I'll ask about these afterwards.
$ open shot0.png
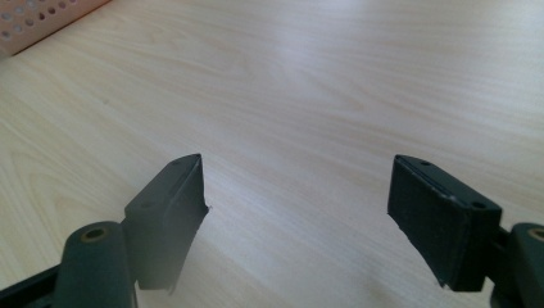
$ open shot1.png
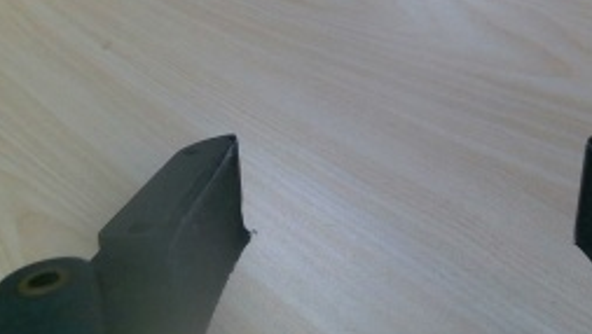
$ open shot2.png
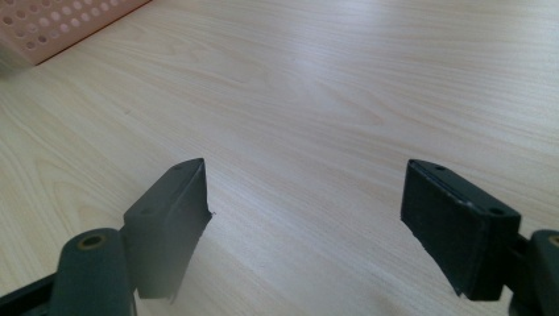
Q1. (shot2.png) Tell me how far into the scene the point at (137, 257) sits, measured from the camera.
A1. Maybe 0.069 m.

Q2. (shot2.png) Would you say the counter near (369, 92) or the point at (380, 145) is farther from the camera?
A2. That would be the counter near (369, 92).

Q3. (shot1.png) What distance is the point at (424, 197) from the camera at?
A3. Approximately 0.171 m.

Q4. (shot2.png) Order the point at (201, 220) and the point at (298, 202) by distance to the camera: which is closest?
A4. That's the point at (201, 220).

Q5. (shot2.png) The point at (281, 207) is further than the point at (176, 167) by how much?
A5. Estimated 0.080 m.

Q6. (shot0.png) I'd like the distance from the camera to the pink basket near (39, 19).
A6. The camera is 0.350 m from the pink basket near (39, 19).

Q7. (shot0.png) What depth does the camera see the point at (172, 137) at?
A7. Roughly 0.211 m from the viewpoint.

